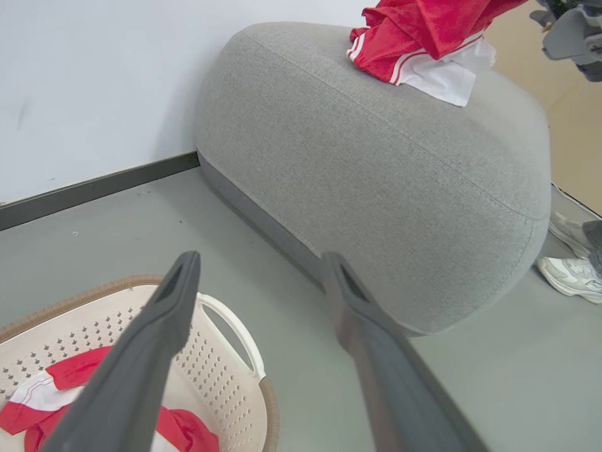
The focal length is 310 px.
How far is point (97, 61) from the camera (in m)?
0.43
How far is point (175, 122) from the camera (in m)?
0.62
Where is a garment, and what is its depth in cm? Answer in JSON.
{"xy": [37, 405], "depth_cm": 31.8}
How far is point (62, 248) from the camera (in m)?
0.51
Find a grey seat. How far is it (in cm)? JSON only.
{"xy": [388, 176], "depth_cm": 39.1}
